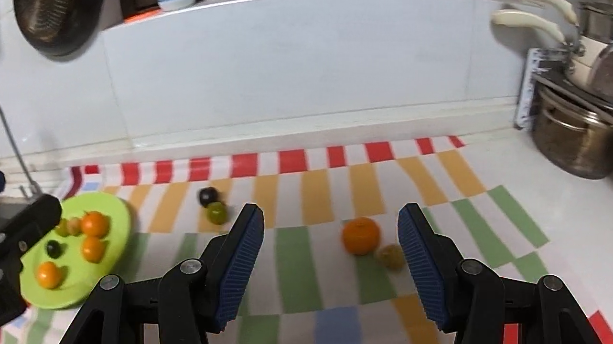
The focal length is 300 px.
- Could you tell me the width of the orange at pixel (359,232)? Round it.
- around 4 centimeters
